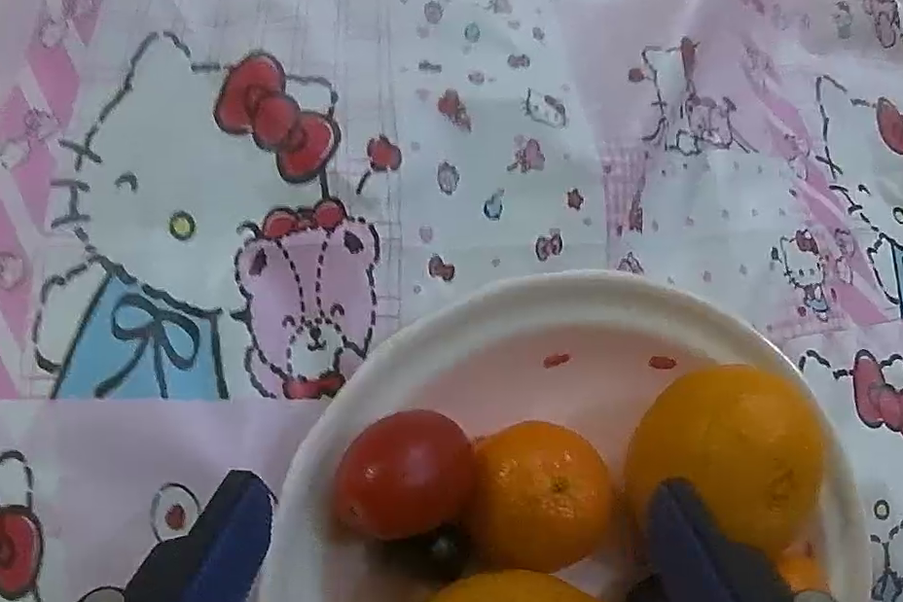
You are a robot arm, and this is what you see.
the red tomato near x=407, y=477/the white plate farther from lens:
The white plate.
grip width for the red tomato near x=407, y=477:
3.5 cm.
